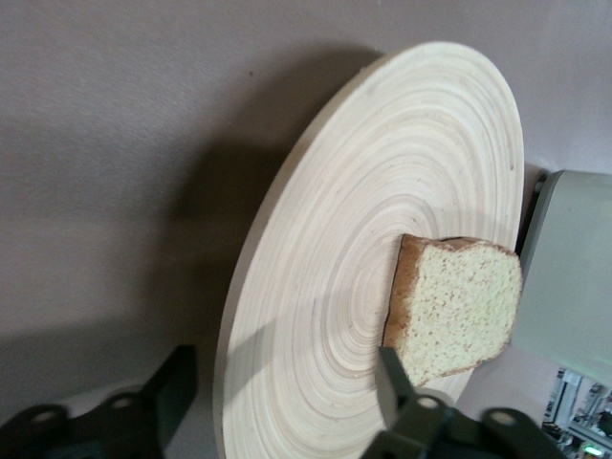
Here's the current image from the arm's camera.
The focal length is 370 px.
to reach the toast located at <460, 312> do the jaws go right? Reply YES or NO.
YES.
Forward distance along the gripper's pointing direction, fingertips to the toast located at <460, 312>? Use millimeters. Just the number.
117
